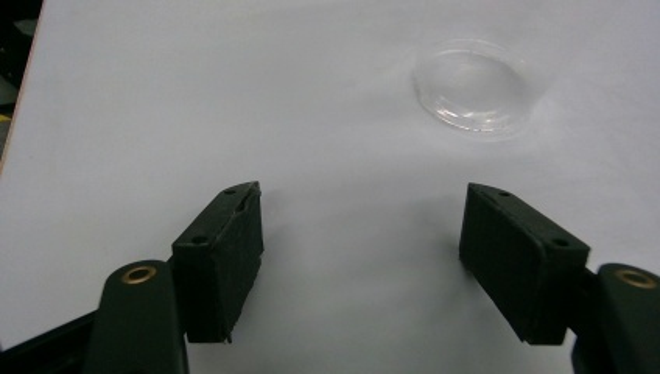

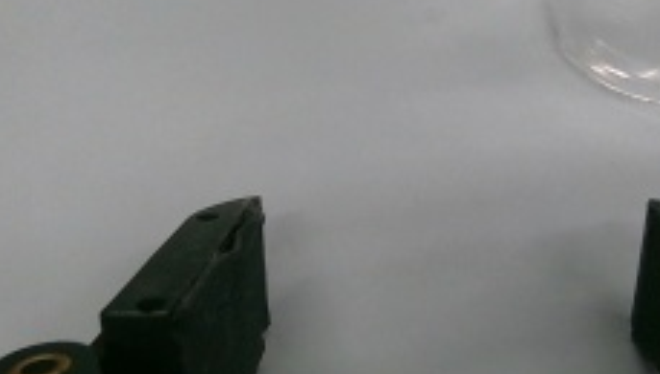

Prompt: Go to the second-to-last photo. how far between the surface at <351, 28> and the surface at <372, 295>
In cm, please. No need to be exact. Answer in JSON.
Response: {"answer_cm": 19}

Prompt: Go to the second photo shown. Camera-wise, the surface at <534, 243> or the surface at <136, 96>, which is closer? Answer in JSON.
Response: {"answer": "surface at <534, 243>"}

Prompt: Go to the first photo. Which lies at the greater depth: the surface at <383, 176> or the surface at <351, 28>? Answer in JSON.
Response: {"answer": "surface at <351, 28>"}

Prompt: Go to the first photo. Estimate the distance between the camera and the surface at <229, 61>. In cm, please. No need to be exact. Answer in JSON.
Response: {"answer_cm": 21}

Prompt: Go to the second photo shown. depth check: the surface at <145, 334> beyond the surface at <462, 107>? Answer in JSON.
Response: {"answer": false}

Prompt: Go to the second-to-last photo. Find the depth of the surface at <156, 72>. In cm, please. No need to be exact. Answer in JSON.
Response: {"answer_cm": 20}

